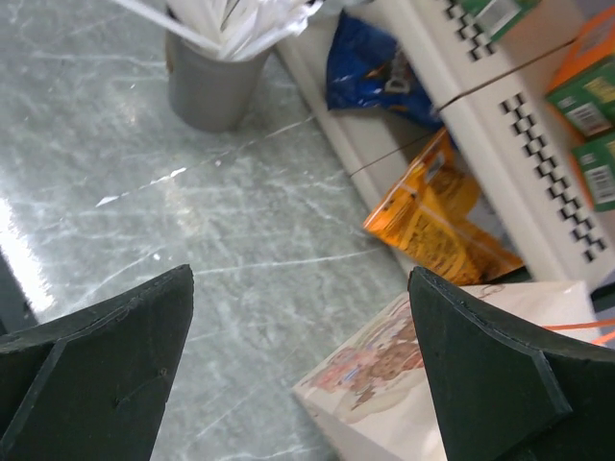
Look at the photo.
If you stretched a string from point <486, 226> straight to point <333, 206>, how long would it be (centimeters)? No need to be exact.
22cm
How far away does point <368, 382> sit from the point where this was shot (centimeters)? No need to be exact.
36cm
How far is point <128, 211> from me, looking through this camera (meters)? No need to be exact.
0.45m
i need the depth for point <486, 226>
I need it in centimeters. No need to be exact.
54cm
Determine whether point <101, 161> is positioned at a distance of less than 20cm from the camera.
no
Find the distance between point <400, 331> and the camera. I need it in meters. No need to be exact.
0.43m
